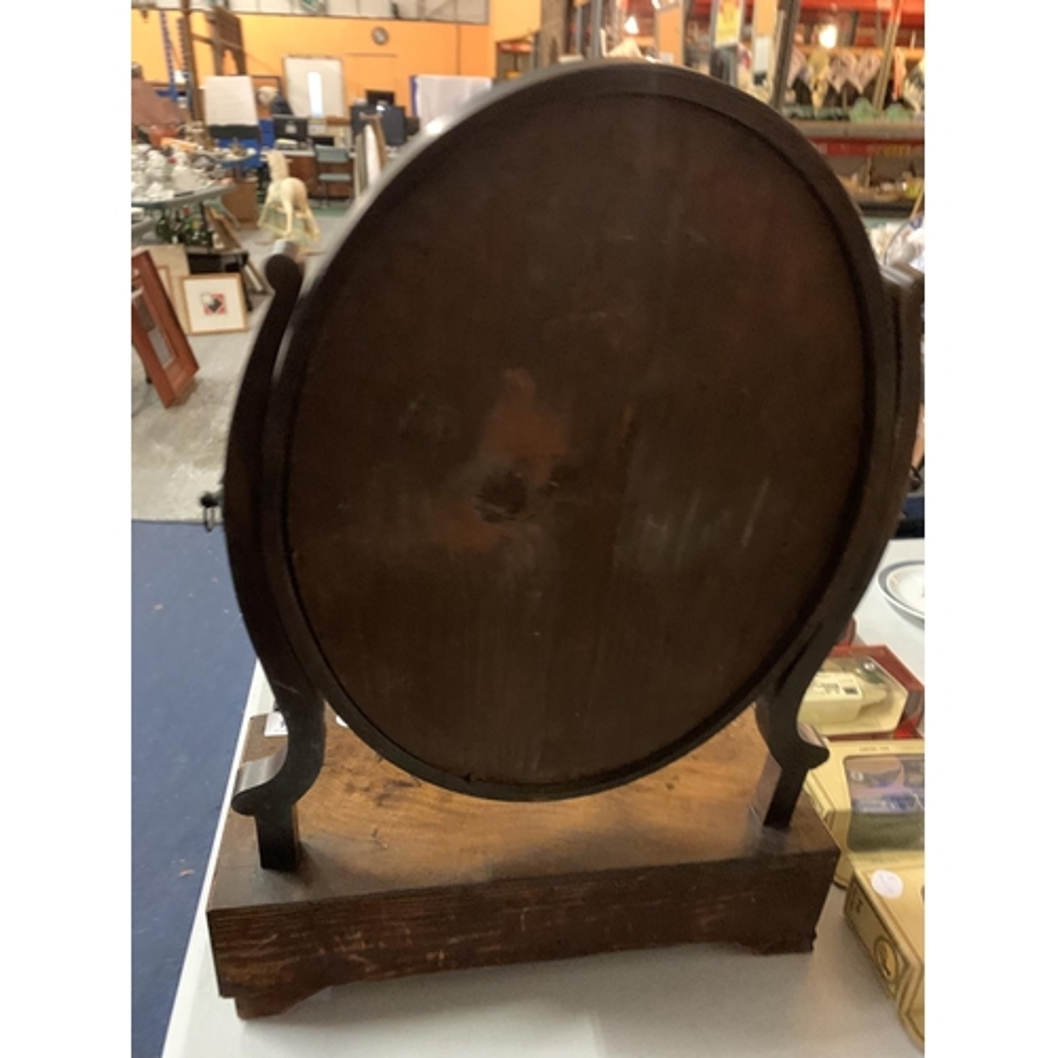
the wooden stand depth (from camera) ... 852mm
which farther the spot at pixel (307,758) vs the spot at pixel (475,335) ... the spot at pixel (307,758)
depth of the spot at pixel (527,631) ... 792mm
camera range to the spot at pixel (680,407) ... 744mm
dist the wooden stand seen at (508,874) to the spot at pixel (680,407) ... 322mm
